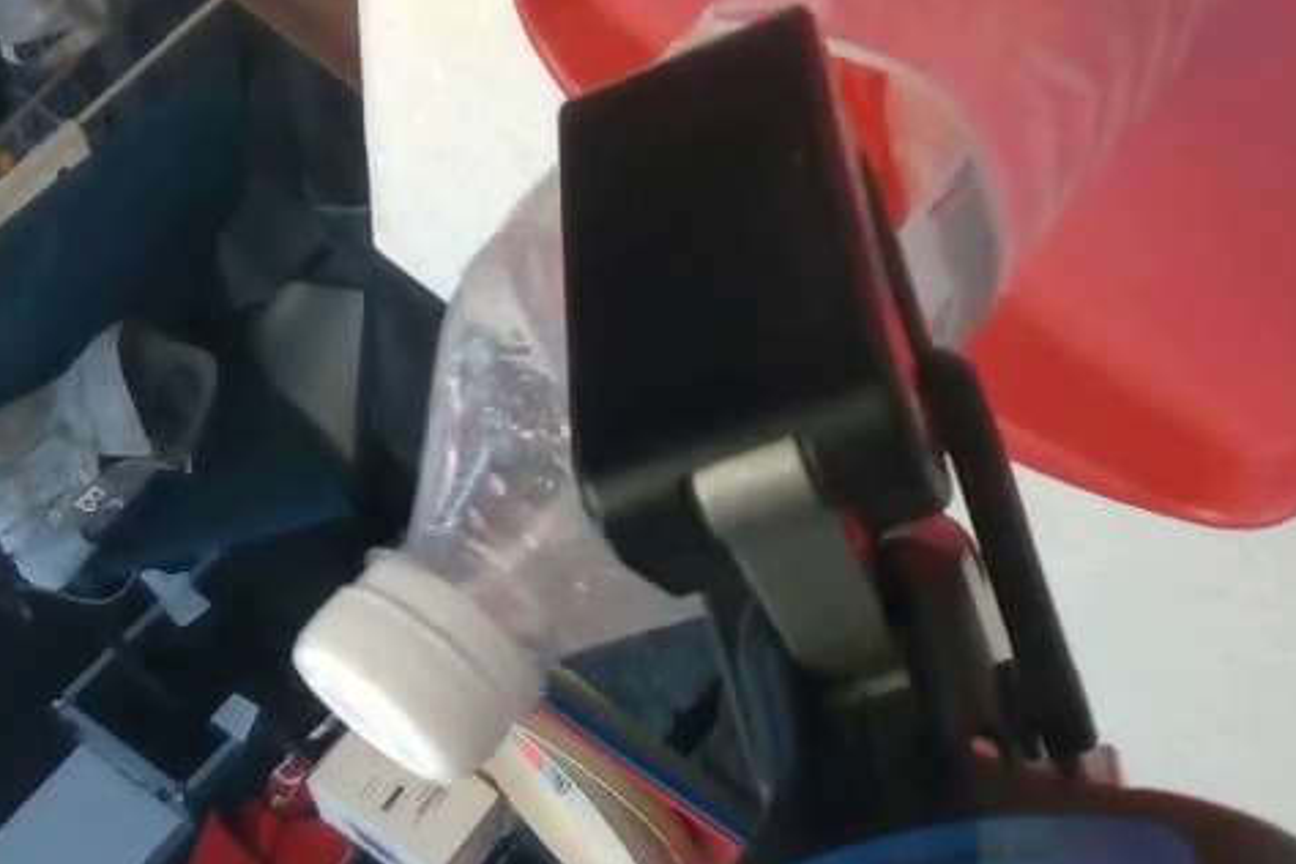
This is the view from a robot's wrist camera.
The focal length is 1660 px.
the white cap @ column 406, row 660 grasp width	3 centimeters
